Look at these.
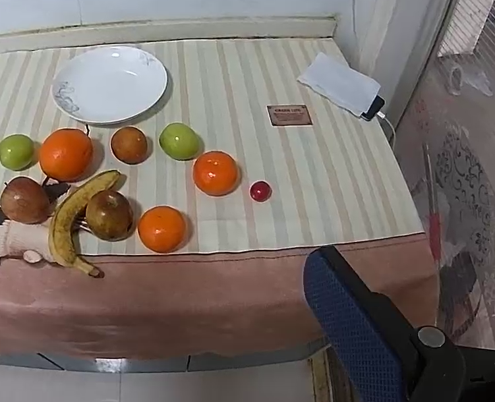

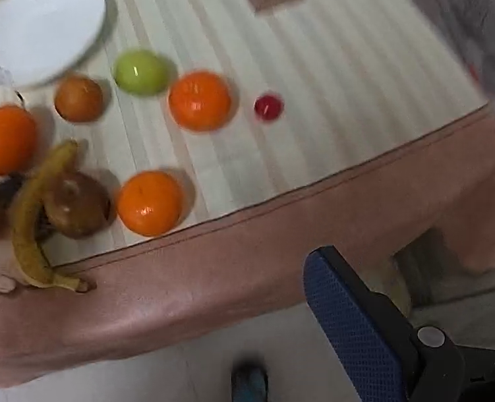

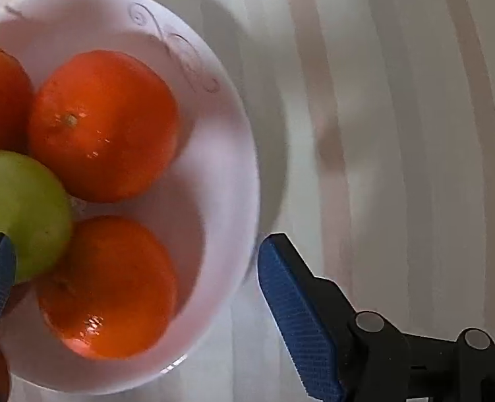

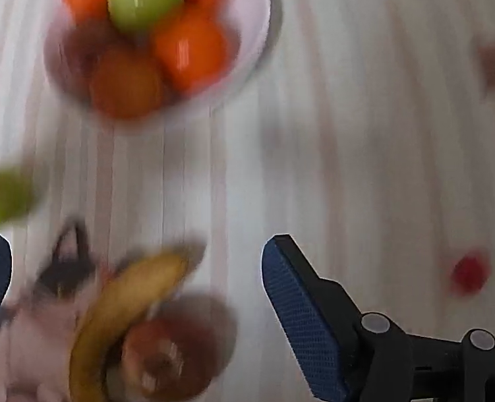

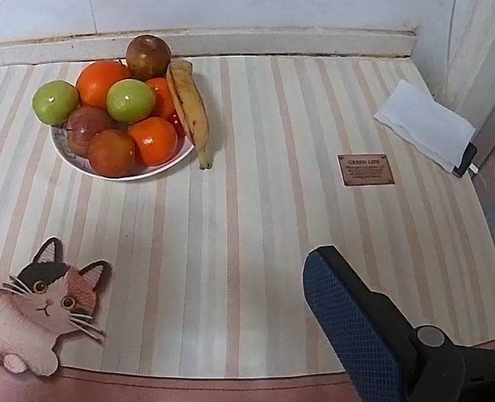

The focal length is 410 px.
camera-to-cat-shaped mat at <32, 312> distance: 387 millimeters
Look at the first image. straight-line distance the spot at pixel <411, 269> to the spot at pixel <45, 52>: 799 millimeters
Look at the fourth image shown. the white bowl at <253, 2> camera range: 318 millimeters
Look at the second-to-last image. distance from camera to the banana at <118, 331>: 282 millimeters
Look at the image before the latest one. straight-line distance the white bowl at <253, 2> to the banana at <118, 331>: 287 millimeters
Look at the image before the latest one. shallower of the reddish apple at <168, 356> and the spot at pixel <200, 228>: The reddish apple at <168, 356>
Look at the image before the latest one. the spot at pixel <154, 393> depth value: 253 millimeters
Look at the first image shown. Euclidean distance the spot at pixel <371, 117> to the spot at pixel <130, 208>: 463 millimeters
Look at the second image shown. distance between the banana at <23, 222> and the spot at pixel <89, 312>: 107 millimeters
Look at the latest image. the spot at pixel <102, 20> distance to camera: 558 millimeters
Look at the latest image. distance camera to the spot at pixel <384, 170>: 534 millimeters
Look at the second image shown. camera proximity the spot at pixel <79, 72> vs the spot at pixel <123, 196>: The spot at pixel <123, 196>
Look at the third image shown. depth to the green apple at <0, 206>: 114 millimeters
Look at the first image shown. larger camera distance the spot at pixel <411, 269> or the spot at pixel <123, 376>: The spot at pixel <123, 376>
